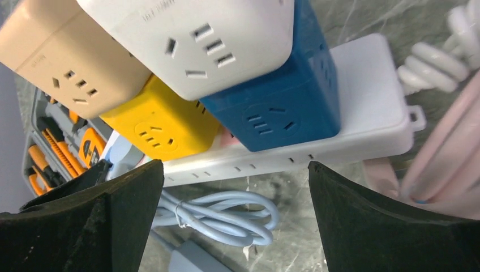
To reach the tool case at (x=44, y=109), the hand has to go left.
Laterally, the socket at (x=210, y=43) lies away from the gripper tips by 6 millimetres left.
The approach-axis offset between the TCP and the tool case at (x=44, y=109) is 216 millimetres.
